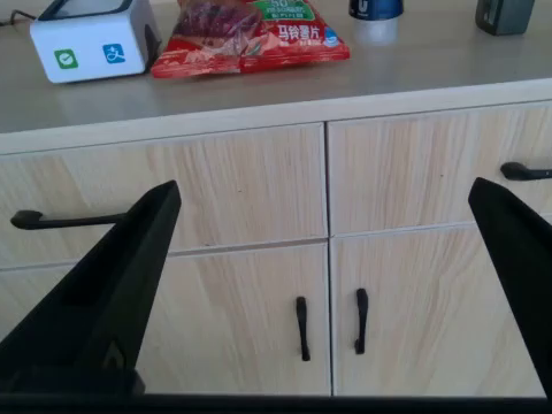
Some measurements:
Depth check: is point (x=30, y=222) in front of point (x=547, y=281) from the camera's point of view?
no

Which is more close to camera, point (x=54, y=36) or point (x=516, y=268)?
point (x=516, y=268)

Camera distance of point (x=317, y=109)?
252 millimetres

